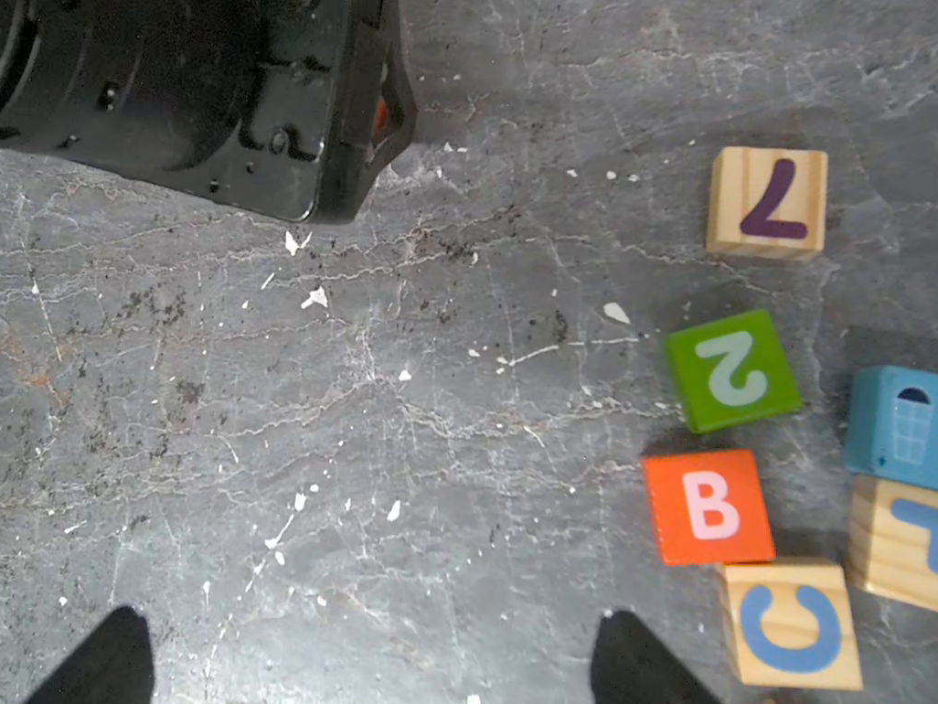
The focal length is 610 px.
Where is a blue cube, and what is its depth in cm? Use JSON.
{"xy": [927, 424], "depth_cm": 16.8}
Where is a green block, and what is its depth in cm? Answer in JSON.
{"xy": [726, 359], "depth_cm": 18.8}
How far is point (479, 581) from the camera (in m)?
0.210
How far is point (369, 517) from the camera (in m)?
0.224
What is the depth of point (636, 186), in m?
0.219
